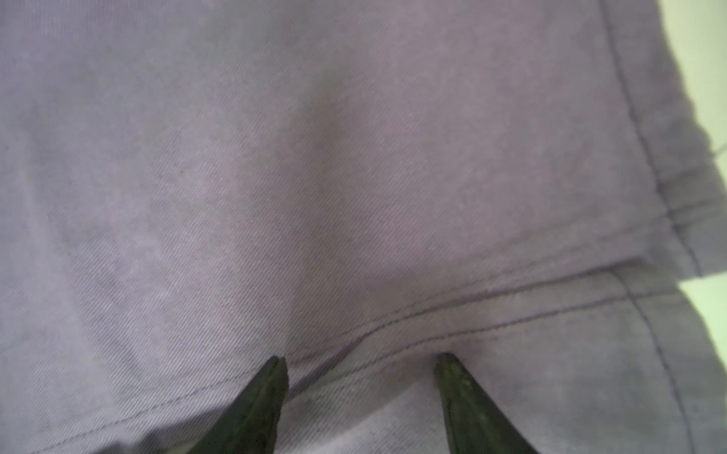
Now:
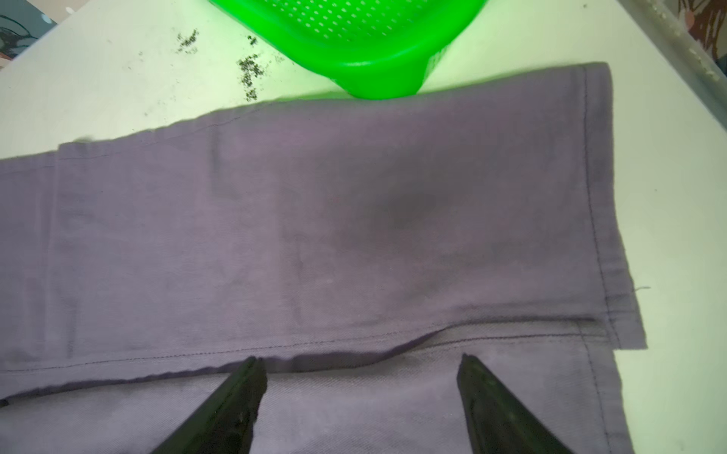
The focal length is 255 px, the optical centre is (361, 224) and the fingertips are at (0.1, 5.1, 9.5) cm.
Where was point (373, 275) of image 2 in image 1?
[230, 265]
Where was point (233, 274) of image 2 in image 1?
[17, 324]
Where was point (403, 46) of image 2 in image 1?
out of view
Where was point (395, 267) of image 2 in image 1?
[263, 239]
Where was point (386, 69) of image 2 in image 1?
out of view
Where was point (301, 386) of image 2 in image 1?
out of view
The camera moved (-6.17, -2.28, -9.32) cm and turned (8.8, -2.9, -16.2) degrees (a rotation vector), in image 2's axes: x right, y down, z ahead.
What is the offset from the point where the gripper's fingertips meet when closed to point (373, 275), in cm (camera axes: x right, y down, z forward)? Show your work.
Same point in image 1: (230, 265)
Lens distortion: small
Without the rotation = (230, 265) rotated by (-8.8, 2.9, 16.2) degrees = (231, 267)
Disparity in x = 231 - 373 = -142 px
Pixels from centre = 231 - 361 = -130 px
Depth = (focal length · move right - pixels from centre · move ahead) / disparity = (255 · (-6.17) - (-130) · (-9.32)) / (-142) = (-1573.35 - 1211.6) / (-142) = -2784.95 / (-142) = 19.6 cm
Right of the camera ≈ 1.0 cm
Down from the camera ≈ 3.7 cm
Offset = (right, down, depth) - fingertips = (1.0, 3.7, 19.6) - (0.1, 5.1, 9.5) = (0.9, -1.4, 10.1) cm
Would the fingertips close on that exact spot? no
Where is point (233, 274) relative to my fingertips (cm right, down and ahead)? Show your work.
Same point in image 1: (17, 324)
Lens distortion: small
Without the rotation = (17, 324) rotated by (-8.8, 2.9, 16.2) degrees = (19, 264)
Disparity in x = 19 - 233 = -214 px
Pixels from centre = 19 - 361 = -342 px
Depth = (focal length · move right - pixels from centre · move ahead) / disparity = (255 · (-6.17) - (-342) · (-9.32)) / (-214) = (-1573.35 - 3187.44) / (-214) = -4760.79 / (-214) = 22.2 cm
Right of the camera ≈ -11.1 cm
Down from the camera ≈ 4.0 cm
Offset = (right, down, depth) - fingertips = (-11.1, 4.0, 22.2) - (0.1, 5.1, 9.5) = (-11.2, -1.1, 12.7) cm
Would the fingertips close on that exact spot? no
